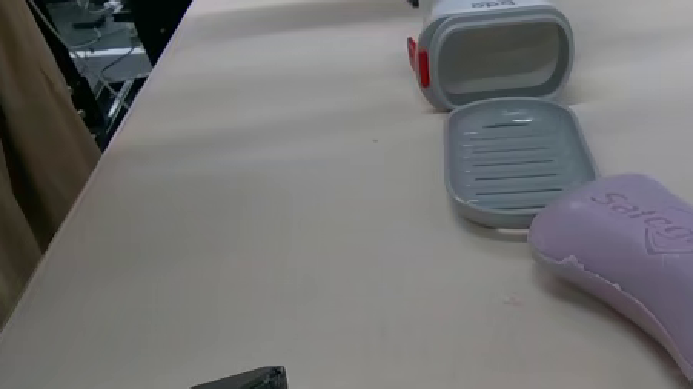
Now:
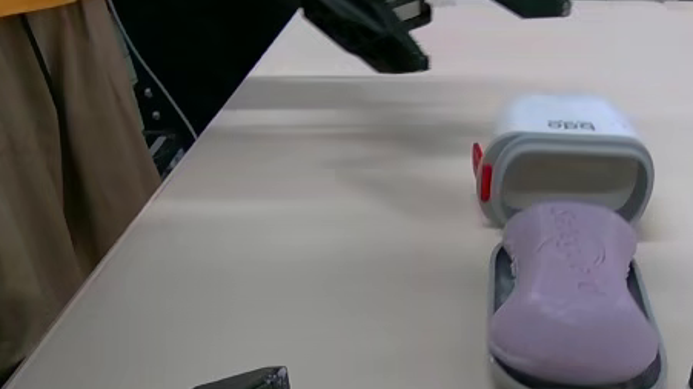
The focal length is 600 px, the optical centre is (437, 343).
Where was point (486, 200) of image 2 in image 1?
[426, 87]
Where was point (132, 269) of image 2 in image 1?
[118, 188]
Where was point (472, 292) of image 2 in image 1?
[427, 159]
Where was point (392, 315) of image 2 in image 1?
[360, 183]
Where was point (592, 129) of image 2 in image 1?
[512, 4]
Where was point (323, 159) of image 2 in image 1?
[272, 84]
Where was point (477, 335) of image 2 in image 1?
[436, 186]
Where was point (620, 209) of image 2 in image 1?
[548, 75]
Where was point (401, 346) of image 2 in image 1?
[372, 202]
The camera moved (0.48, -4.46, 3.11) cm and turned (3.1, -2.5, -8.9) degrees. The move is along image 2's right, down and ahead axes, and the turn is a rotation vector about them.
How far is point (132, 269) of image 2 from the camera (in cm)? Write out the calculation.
Match in image 1: (118, 188)
Lens distortion: small
Without the rotation = (118, 188) rotated by (-3.1, 2.5, 8.9) degrees = (179, 181)
Disparity in y = 181 - 269 = -88 px
Pixels from centre = 181 - 343 = -162 px
Depth = (focal length * move down - pixels from centre * move ahead) / disparity = (600 * (-4.46) - (-162) * 3.11) / (-88) = (-2676 - (-503.82)) / (-88) = -2172.18 / (-88) = 24.7 cm
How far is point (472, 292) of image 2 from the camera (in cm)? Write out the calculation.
Match in image 1: (427, 159)
Lens distortion: small
Without the rotation = (427, 159) rotated by (-3.1, 2.5, 8.9) degrees = (479, 196)
Disparity in y = 196 - 292 = -96 px
Pixels from centre = 196 - 343 = -147 px
Depth = (focal length * move down - pixels from centre * move ahead) / disparity = (600 * (-4.46) - (-147) * 3.11) / (-96) = (-2676 - (-457.17)) / (-96) = -2218.83 / (-96) = 23.1 cm
